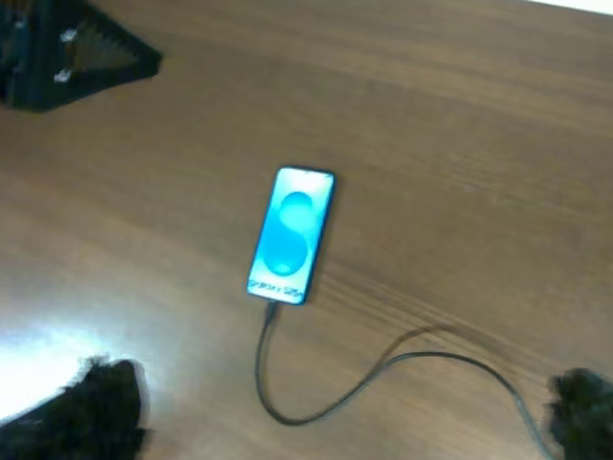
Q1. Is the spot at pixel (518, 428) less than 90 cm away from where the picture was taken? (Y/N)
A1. Y

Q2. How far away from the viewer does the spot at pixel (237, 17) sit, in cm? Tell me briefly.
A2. Relative to the camera, the spot at pixel (237, 17) sits at a depth of 66.5 cm.

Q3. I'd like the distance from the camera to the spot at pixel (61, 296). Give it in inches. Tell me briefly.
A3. The z-distance from the camera to the spot at pixel (61, 296) is 25.4 in.

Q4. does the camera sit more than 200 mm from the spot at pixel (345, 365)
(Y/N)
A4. Y

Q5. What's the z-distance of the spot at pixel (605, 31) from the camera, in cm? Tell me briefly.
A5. Along the camera's viewing axis, the spot at pixel (605, 31) is 49.3 cm out.

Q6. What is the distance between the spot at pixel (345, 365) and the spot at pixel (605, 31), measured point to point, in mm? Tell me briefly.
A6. Going straight from the spot at pixel (345, 365) to the spot at pixel (605, 31) covers 485 mm.

